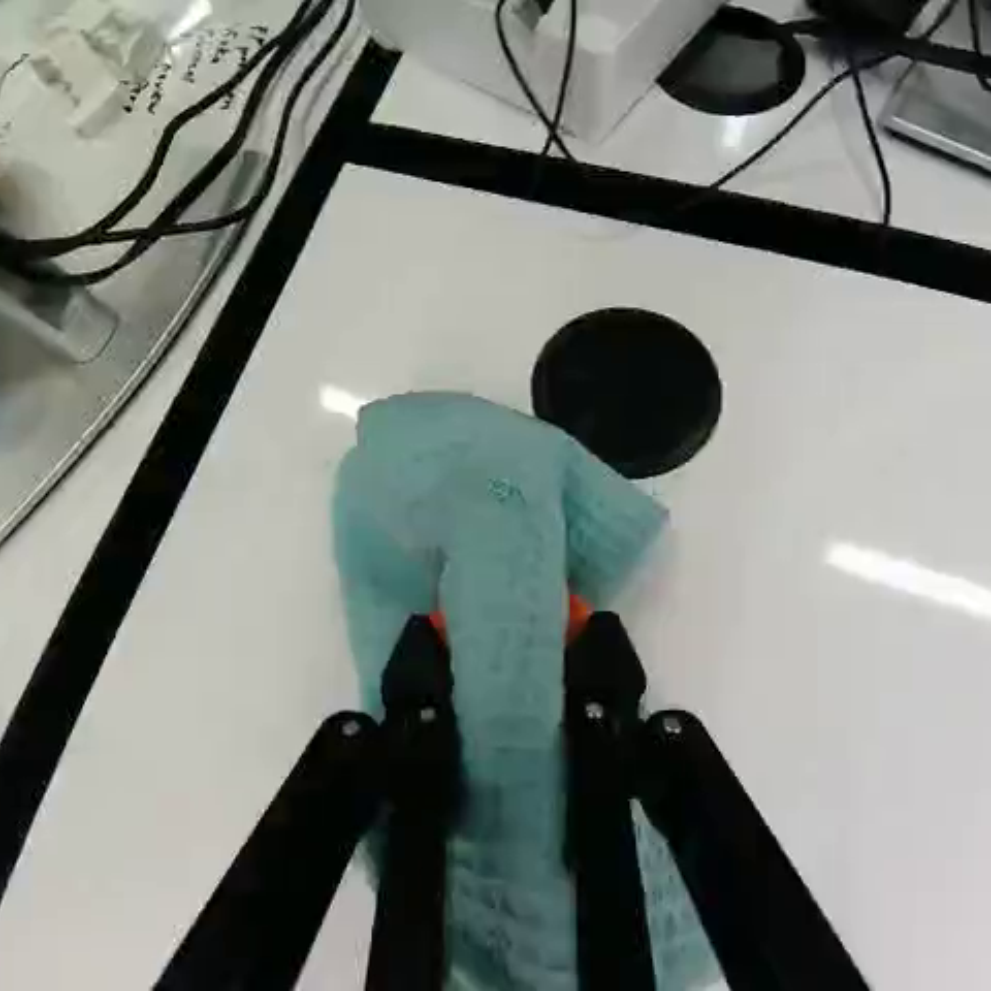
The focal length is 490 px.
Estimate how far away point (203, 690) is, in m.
0.207
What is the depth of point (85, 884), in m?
0.189
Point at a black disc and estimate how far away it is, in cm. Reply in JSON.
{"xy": [626, 380], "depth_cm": 23.4}
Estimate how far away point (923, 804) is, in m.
0.185
